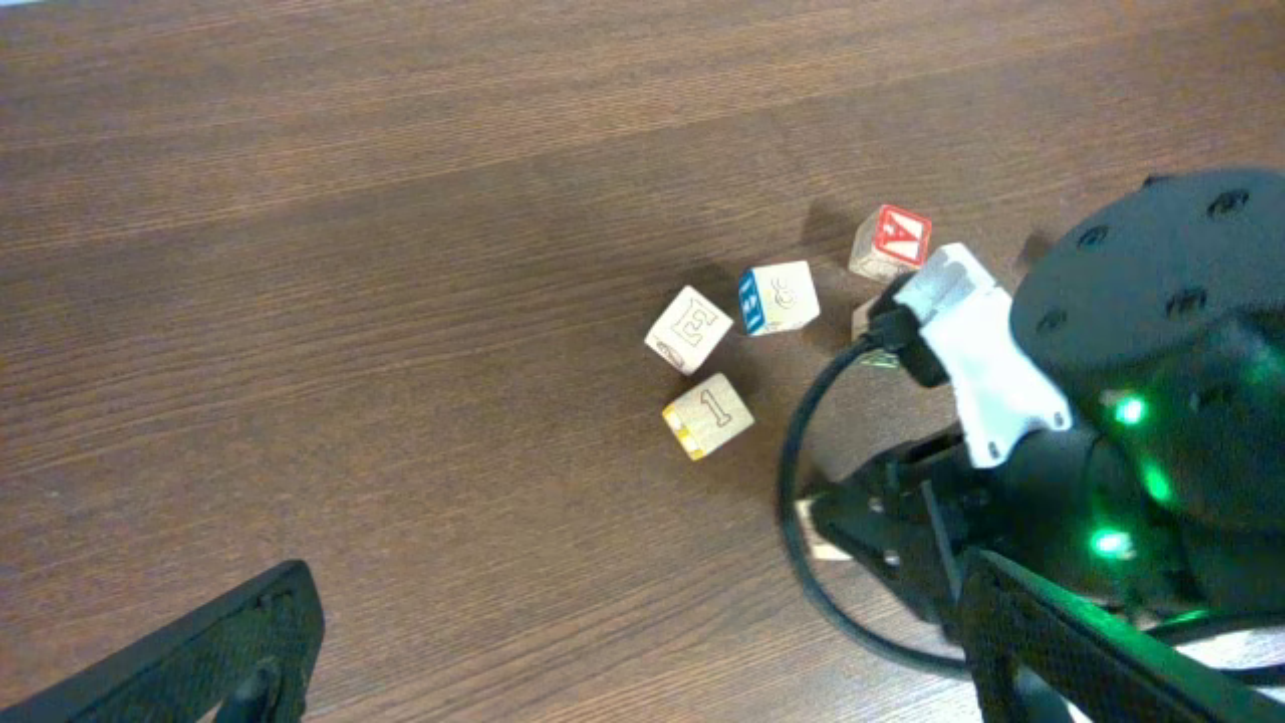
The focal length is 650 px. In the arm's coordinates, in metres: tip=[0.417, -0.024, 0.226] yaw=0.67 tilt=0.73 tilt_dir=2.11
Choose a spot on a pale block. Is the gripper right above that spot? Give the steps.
Pale block: at (707, 414)
Where the gripper would land: (583, 555)
Error right in the image ≈ 0.056 m
Error up in the image ≈ 0.066 m
Image right, in the arm's axes = (cos(yaw), sin(yaw)) = (cos(0.67), sin(0.67)) = (0.784, 0.621)
Image up, in the arm's axes = (-sin(yaw), cos(yaw)) = (-0.621, 0.784)
Move = error right × image right + error up × image up = 0.056 × (0.784, 0.621) + 0.066 × (-0.621, 0.784) = (0.003, 0.087) m
New position = tip + move = (0.417, -0.024) + (0.003, 0.087) = (0.420, 0.063) m
Length of the move = √(0.003² + 0.087²) = 0.087 m
Lined up (within 0.02 m)? 0.087 ≥ 0.02, so no
